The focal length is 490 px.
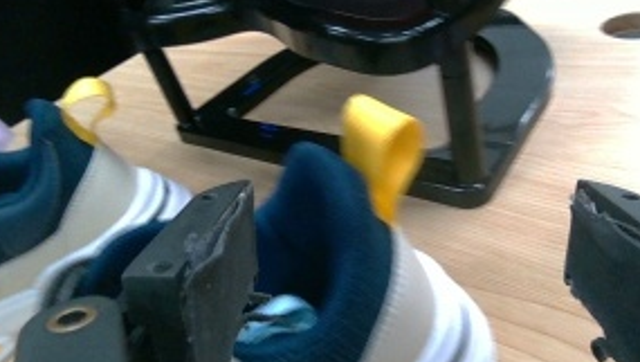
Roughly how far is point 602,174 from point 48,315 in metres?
0.259

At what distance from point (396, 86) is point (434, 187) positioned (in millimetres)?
143

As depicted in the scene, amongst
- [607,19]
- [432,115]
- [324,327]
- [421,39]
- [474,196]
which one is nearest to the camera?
[324,327]

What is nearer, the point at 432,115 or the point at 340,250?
the point at 340,250

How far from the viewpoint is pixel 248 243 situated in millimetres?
98

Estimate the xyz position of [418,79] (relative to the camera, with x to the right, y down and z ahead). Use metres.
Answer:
(0.079, -0.080, 0.381)

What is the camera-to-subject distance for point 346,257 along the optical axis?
13.1cm

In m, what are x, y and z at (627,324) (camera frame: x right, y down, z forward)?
(0.051, 0.024, 0.076)

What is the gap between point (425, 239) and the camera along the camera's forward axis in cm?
24.9

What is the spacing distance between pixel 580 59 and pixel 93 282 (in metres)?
0.340

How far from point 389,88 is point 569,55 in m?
0.138

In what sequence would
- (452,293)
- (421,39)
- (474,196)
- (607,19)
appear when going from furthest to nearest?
(607,19) > (474,196) > (421,39) > (452,293)

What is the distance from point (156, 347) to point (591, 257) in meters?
0.075

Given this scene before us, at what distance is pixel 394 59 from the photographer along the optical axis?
210 mm

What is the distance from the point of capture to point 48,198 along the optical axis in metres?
0.245

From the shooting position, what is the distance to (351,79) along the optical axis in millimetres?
415

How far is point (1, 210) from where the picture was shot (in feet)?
0.787

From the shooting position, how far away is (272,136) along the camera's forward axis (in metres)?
0.355

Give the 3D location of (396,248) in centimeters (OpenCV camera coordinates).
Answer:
(2.4, 2.1, 14.8)

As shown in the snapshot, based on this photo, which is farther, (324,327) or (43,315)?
(324,327)

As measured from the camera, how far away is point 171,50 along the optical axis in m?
0.606

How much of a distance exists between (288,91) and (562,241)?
274 mm

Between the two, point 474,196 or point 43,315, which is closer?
point 43,315
